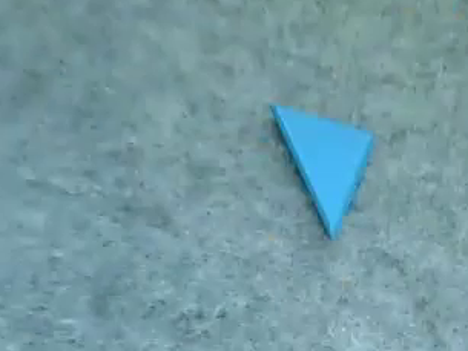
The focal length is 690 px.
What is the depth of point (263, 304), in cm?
20.4
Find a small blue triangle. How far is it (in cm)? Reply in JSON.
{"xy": [329, 150], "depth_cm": 21.0}
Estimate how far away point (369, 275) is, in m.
0.206
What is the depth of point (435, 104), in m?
0.225
